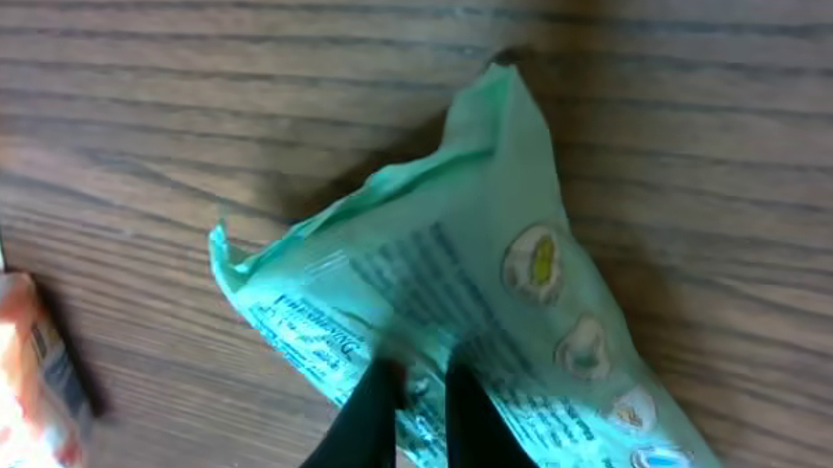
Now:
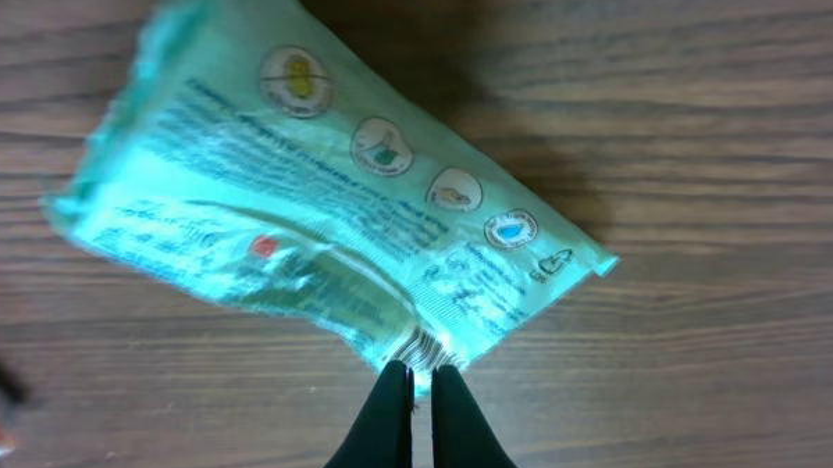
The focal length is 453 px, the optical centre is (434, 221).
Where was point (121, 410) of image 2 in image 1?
[186, 454]
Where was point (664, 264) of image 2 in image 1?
out of view
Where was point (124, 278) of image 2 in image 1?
[244, 341]
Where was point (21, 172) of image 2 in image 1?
[194, 226]
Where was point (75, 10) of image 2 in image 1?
[309, 104]
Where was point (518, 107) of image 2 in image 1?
[732, 298]
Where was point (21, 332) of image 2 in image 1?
[129, 359]
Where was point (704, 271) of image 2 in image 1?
out of view
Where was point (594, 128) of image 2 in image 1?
[814, 340]
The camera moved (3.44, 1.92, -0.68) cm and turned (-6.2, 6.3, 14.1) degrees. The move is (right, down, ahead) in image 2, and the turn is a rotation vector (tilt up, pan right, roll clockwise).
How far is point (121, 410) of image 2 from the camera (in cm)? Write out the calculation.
Match in image 1: (186, 454)
Lens distortion: small
With the camera's turn undone = (186, 454) rotated by (6.2, -6.3, -14.1) degrees = (194, 466)
Disparity in x = 194 - 121 = 73 px
Pixels from centre = 194 - 434 = -240 px
Depth = (focal length * move right - pixels from centre * move ahead) / disparity = (453 * 3.44 - (-240) * (-0.68)) / 73 = (1558.32 - 163.2) / 73 = 1395.12 / 73 = 19.1 cm
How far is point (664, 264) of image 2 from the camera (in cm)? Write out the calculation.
Match in image 1: out of view, so can't triangulate
Depth ≈ 14.3 cm
